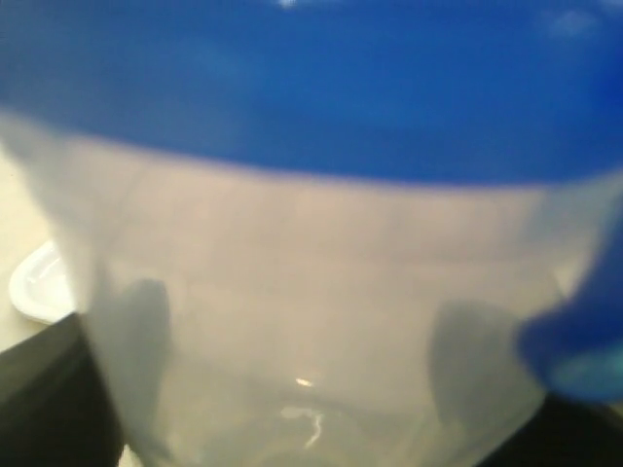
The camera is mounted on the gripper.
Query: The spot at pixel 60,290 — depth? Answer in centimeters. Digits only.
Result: 24.1
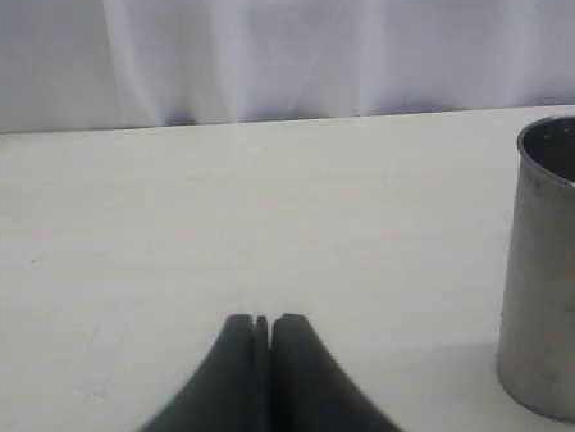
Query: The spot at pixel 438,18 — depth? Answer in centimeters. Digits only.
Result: 65.7
